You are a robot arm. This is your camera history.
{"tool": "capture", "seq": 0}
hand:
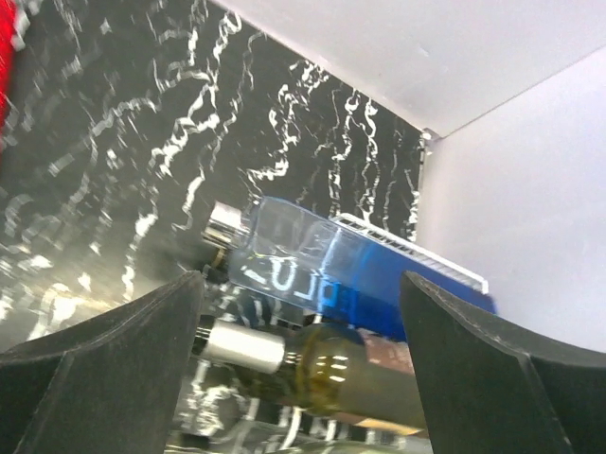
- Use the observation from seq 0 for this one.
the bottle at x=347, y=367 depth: 28.2 centimetres
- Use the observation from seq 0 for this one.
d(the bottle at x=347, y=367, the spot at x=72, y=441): 23.5 centimetres
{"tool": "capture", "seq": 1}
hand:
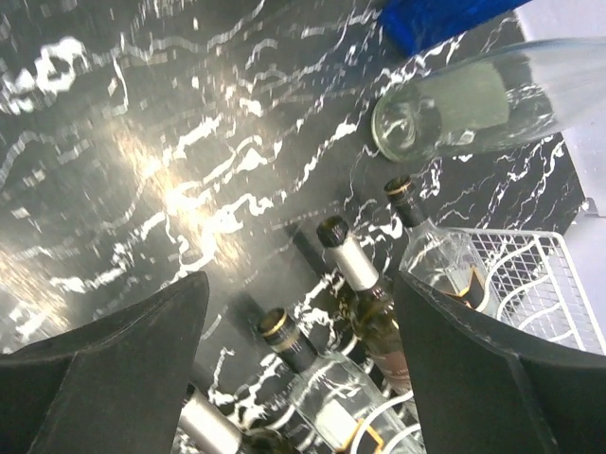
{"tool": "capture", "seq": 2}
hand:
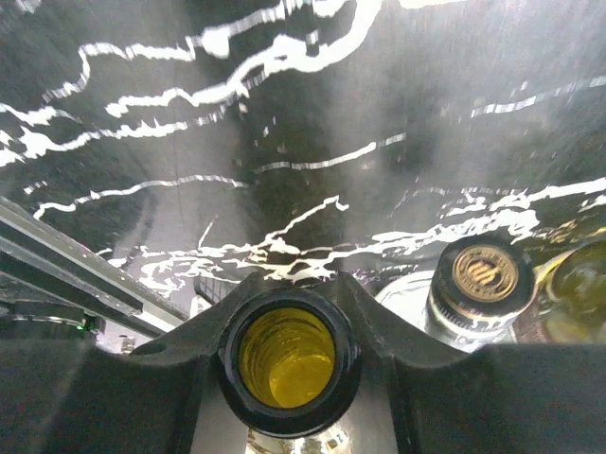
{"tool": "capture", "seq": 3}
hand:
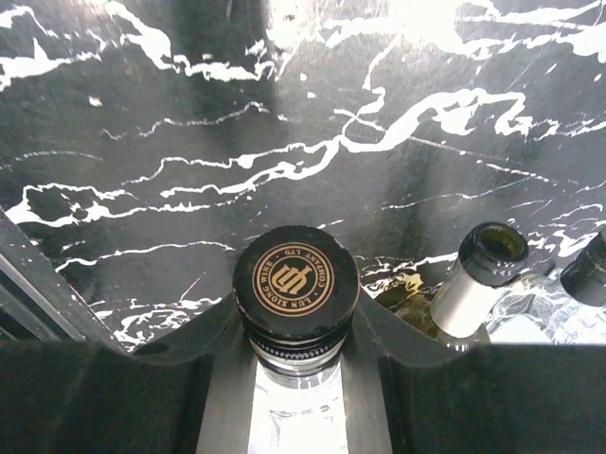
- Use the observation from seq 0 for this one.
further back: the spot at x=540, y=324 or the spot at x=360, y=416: the spot at x=540, y=324
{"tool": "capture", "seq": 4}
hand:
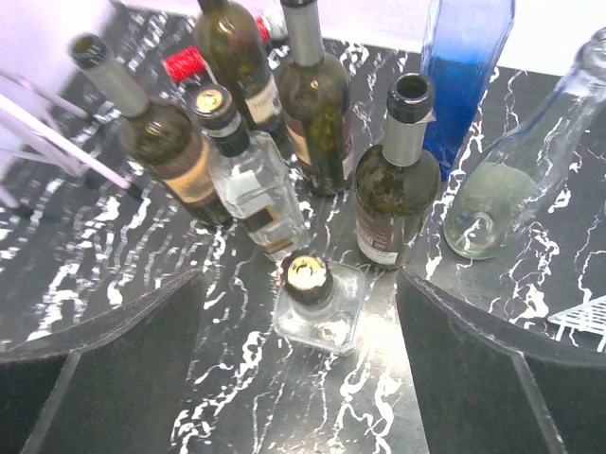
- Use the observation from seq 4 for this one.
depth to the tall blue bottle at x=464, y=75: 33.7 centimetres
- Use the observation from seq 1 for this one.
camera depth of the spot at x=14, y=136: 25.7 centimetres
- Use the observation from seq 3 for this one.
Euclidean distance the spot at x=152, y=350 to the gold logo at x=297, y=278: 3.6 centimetres
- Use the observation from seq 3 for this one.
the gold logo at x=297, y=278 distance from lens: 9.2 centimetres
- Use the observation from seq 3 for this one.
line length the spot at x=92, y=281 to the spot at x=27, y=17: 13.0 centimetres
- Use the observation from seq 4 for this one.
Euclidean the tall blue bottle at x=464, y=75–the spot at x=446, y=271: 23.6 centimetres
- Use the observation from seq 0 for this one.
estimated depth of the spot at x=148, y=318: 9.8 centimetres
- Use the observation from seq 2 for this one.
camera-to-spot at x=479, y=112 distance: 12.1 centimetres
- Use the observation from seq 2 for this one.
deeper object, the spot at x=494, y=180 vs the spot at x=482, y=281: the spot at x=494, y=180
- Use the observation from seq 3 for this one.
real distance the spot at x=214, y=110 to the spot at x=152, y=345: 9.4 centimetres
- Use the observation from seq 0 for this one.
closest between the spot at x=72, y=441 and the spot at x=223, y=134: the spot at x=72, y=441
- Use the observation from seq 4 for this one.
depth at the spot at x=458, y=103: 37.1 centimetres
